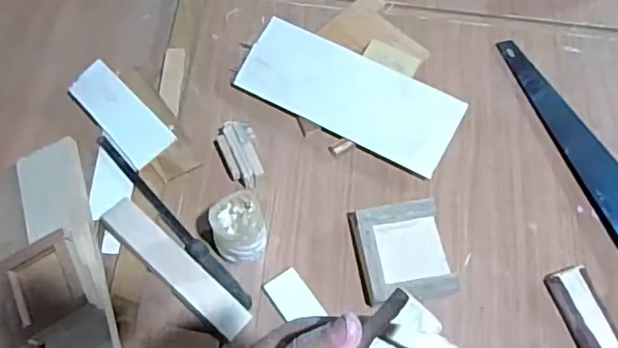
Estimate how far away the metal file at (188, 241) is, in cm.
74.7
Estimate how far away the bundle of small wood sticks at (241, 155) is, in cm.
77.6
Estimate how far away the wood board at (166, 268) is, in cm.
71.4
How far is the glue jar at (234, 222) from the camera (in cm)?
70.3
